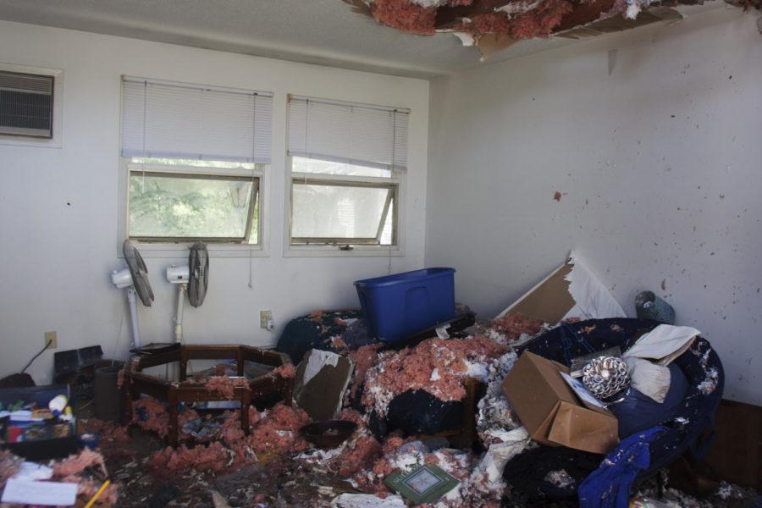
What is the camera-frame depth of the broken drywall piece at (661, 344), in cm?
264.1
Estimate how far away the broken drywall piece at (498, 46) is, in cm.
355.0
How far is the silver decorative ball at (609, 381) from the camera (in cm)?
254.7
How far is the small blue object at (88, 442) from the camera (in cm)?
197.1
